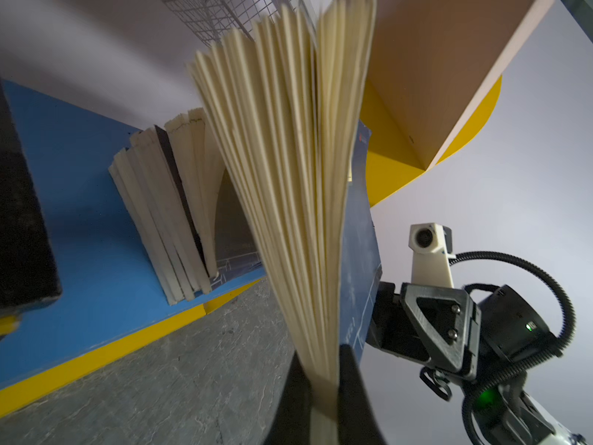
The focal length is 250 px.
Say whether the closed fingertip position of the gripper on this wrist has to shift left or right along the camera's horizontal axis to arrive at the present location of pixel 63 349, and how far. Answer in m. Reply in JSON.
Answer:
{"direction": "left", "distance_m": 0.138}

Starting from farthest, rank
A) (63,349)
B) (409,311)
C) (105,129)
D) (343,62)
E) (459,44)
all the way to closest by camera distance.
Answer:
(105,129) > (409,311) > (63,349) > (459,44) > (343,62)

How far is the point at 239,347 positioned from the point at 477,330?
372 millimetres

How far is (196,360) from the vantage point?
0.376 m

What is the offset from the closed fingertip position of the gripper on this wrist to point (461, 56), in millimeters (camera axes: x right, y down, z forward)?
(73, -125, 20)

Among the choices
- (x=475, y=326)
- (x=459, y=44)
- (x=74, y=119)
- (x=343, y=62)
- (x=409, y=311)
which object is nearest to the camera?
(x=343, y=62)

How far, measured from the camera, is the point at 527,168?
568 mm

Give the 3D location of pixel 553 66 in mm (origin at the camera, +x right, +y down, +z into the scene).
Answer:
(622, -352, 548)

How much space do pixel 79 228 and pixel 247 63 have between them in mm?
200

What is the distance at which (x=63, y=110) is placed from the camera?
23.3cm

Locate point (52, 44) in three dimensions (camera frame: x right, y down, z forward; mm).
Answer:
(-306, -210, 339)

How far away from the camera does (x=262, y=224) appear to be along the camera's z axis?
0.067 meters

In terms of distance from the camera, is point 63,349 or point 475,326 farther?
point 475,326

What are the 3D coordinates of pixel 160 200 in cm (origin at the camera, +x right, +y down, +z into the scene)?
(-10.7, -1.6, 20.8)

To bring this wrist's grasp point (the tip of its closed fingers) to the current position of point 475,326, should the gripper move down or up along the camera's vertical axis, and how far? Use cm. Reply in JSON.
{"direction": "down", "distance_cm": 3.8}

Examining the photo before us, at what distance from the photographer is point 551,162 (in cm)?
55.1

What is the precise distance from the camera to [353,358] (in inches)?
3.29

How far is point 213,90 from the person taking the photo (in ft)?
0.206

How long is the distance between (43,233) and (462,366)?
297 millimetres

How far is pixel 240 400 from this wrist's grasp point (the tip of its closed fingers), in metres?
0.382

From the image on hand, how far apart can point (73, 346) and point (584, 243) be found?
88.8cm

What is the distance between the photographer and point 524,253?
1.871 ft

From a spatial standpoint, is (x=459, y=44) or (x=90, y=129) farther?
(x=90, y=129)

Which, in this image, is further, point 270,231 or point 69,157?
point 69,157

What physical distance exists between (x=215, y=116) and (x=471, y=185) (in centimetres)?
72.4

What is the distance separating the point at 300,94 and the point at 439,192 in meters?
0.690

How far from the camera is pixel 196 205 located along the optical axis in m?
0.208
